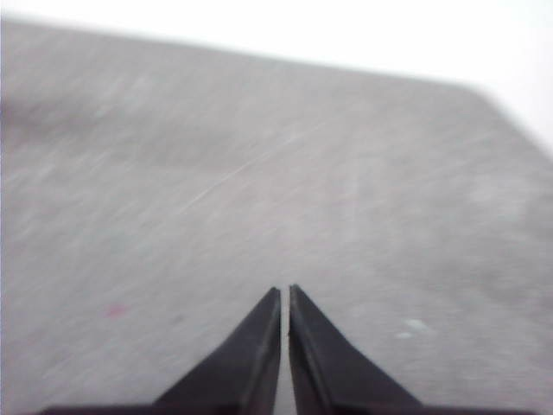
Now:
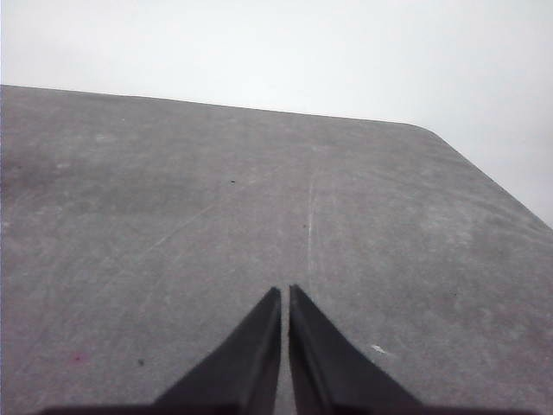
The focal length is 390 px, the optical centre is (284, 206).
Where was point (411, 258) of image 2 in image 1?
[457, 231]
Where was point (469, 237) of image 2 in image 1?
[521, 212]
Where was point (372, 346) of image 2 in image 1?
[413, 320]
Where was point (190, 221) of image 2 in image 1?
[228, 177]
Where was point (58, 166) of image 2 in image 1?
[97, 111]
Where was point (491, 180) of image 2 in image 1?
[549, 150]
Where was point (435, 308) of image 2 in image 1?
[479, 286]
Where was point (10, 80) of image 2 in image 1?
[50, 18]
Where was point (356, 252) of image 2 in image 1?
[398, 221]
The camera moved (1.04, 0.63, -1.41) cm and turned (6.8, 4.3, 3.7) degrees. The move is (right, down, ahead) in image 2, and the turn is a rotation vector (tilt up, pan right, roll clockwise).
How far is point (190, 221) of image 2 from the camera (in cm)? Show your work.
Same point in image 1: (228, 177)
Lens distortion: small
Without the rotation = (228, 177) rotated by (-6.8, -4.3, -3.7) degrees = (198, 228)
Parallax in x = 198 - 190 = 8 px, too small to triangulate
Depth by eye ≈ 37.2 cm
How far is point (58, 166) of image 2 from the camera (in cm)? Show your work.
Same point in image 1: (97, 111)
Lens distortion: small
Without the rotation = (97, 111) rotated by (-6.8, -4.3, -3.7) degrees = (59, 169)
Parallax in y = 169 - 166 = 3 px, too small to triangulate
Depth by eye ≈ 43.1 cm
